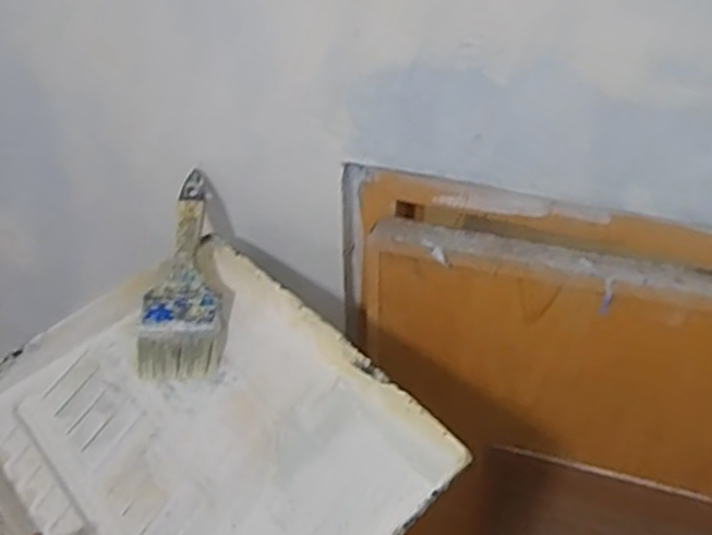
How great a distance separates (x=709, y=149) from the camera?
1.775 ft

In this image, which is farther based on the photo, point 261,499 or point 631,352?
point 631,352

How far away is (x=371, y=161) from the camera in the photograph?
663 millimetres

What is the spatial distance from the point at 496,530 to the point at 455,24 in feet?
2.05

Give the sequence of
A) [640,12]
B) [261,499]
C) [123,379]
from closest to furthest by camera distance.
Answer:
[640,12], [261,499], [123,379]

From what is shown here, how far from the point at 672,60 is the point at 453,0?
160mm

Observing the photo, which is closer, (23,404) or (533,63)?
(533,63)

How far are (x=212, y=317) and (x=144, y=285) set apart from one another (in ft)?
0.26

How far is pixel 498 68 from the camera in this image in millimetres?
570

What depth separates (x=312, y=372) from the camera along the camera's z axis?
0.64m

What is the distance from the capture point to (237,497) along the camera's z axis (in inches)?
22.64

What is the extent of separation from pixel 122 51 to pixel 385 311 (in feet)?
1.18

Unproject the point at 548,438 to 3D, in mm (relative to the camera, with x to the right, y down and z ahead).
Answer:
(194, 173, 763)

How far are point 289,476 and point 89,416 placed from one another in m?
0.18

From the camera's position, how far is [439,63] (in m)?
0.59

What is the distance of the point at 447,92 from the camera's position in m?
0.60

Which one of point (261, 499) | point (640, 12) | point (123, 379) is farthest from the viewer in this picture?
point (123, 379)

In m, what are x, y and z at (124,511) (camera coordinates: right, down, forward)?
(-0.180, 0.189, 0.564)

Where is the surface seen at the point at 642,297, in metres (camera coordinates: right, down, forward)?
(0.239, 0.025, 0.634)

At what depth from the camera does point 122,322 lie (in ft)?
2.22

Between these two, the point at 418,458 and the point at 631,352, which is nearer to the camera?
the point at 418,458

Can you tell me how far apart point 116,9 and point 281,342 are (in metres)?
0.34

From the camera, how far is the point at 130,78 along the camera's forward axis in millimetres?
719
